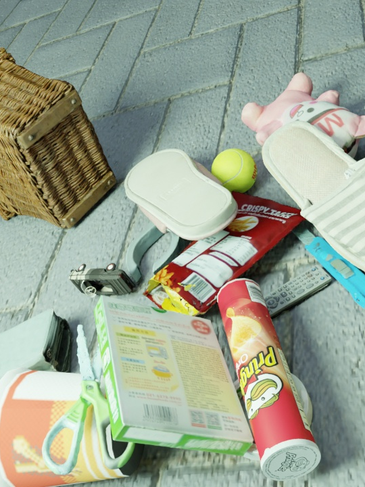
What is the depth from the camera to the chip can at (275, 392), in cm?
60.6
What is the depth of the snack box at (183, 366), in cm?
60.2
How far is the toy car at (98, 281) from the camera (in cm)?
82.7
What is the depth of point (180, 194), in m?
0.82
